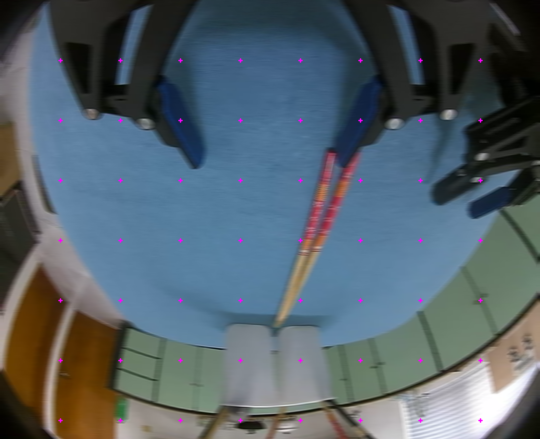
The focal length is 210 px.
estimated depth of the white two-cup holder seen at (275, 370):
8.7 inches
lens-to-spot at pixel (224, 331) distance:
11.1 inches
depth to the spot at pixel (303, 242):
6.4 inches
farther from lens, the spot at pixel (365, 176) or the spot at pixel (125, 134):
The spot at pixel (365, 176)
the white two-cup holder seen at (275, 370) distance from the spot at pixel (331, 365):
80.6 inches
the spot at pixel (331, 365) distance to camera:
65.5 inches
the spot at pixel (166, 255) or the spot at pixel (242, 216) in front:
The spot at pixel (242, 216)
